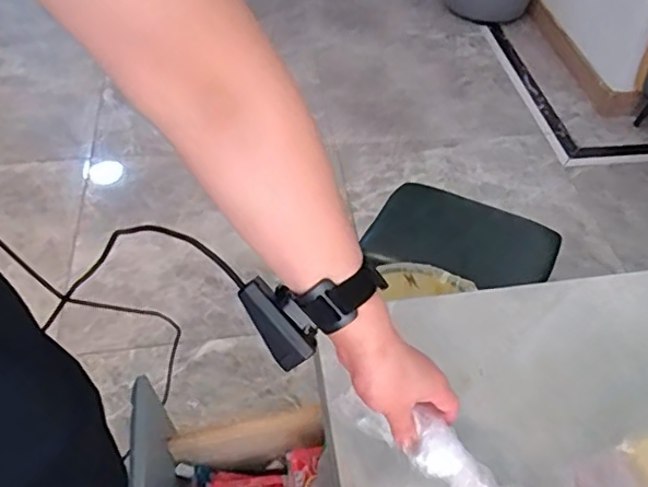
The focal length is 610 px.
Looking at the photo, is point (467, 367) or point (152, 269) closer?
point (467, 367)

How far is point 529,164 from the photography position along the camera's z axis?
1.568 meters

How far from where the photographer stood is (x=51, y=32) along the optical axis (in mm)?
1825

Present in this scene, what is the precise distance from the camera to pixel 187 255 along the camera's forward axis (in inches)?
54.81

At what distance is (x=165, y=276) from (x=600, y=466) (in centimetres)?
106.5

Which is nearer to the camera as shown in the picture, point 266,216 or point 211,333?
point 266,216

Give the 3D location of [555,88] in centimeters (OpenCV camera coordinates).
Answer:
(75.0, -49.9, 190.6)

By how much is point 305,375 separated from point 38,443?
0.591 m

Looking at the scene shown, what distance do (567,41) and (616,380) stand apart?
163.7cm

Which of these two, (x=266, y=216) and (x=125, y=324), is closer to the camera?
(x=266, y=216)

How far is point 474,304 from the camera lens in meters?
0.633

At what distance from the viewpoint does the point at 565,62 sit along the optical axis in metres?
1.917

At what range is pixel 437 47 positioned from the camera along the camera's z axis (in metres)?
2.019

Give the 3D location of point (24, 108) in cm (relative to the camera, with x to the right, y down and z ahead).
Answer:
(-75.1, -33.8, 173.9)

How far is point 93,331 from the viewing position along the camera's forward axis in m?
1.234

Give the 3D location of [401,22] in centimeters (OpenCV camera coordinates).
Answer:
(28.8, -77.8, 220.4)

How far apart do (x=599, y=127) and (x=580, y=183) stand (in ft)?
0.860

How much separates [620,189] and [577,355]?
1063mm

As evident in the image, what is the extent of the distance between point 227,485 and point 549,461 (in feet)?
1.169

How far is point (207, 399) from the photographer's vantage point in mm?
1114

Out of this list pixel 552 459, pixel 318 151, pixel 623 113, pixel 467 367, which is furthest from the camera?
pixel 623 113

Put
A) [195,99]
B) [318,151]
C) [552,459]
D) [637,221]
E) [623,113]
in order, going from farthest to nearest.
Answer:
[623,113] → [637,221] → [552,459] → [318,151] → [195,99]

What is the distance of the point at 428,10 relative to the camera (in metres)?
2.192
